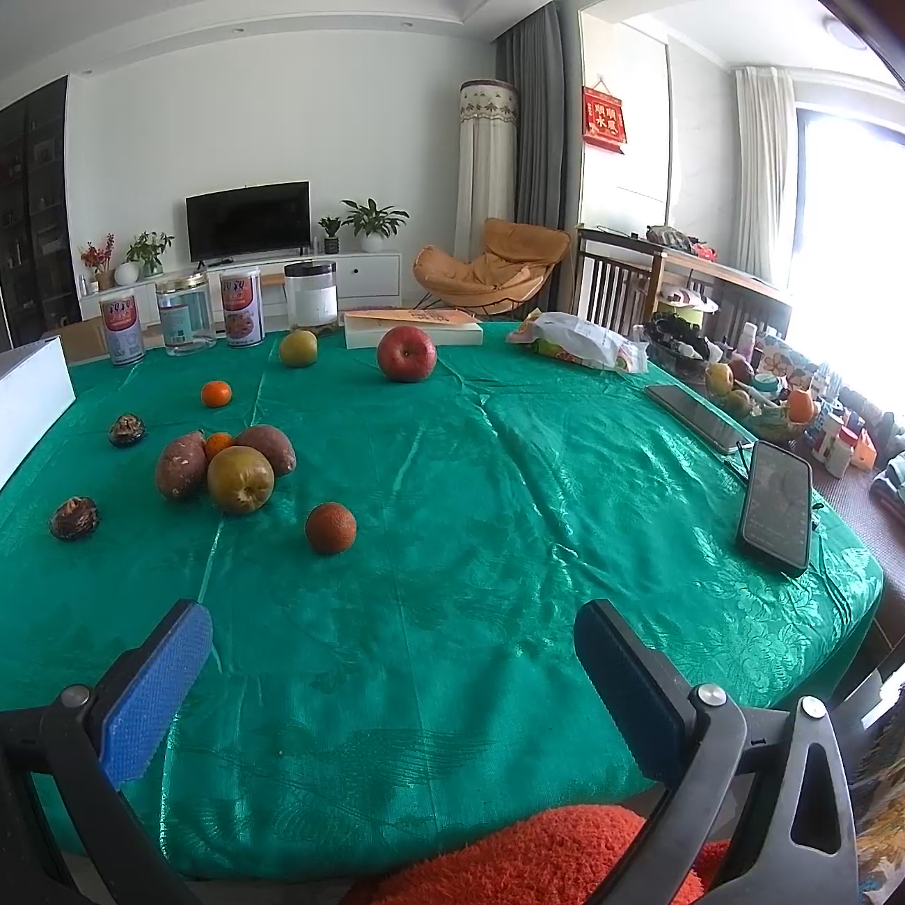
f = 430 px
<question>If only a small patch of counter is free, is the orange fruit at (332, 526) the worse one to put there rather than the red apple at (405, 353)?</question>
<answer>No</answer>
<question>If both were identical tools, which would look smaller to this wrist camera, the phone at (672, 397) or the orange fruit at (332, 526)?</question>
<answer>The phone</answer>
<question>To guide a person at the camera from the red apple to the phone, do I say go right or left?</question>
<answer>Right</answer>
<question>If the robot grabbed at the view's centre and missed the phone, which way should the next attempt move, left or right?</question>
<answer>Right</answer>
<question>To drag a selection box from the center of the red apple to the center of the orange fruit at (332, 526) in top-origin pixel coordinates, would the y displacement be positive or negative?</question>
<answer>Positive</answer>
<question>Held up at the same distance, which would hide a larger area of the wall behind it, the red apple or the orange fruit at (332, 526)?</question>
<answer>The red apple</answer>
